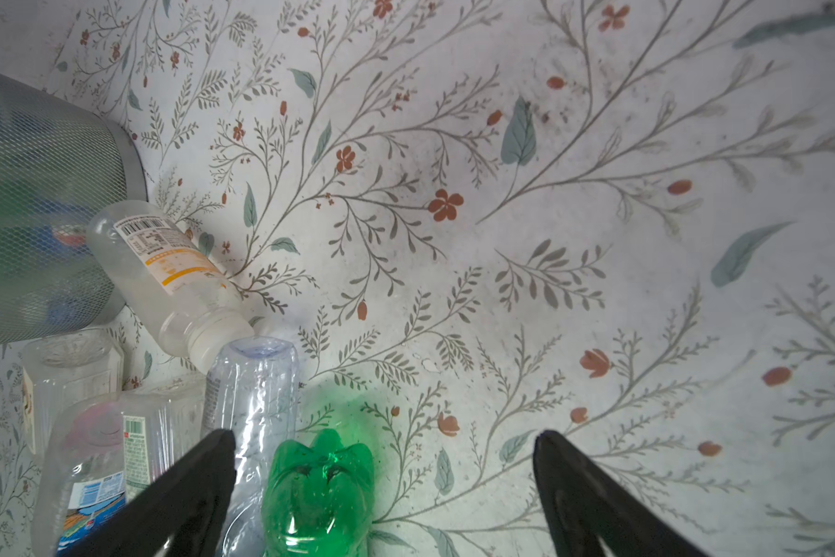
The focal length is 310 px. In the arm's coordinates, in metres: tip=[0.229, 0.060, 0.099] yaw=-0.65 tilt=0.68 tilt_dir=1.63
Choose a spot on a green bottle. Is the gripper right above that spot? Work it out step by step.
Green bottle: at (320, 490)
Where the gripper would land: (457, 372)
Gap right in the image ≈ -0.058 m
Gap up in the image ≈ -0.051 m
Image right, in the arm's axes = (cos(yaw), sin(yaw)) = (cos(-0.65), sin(-0.65)) = (0.796, -0.605)
Image up, in the arm's axes = (-sin(yaw), cos(yaw)) = (0.605, 0.796)
Move = gap right × image right + gap up × image up = -0.058 × (0.796, -0.605) + (-0.051) × (0.605, 0.796) = (-0.077, -0.006) m
Goal = tip + move = (0.229, 0.060) + (-0.077, -0.006) = (0.152, 0.054) m
Distance to move = √((-0.077)² + (-0.006)²) = 0.077 m
Lined up (within 0.02 m)? 0.077 ≥ 0.02, so no
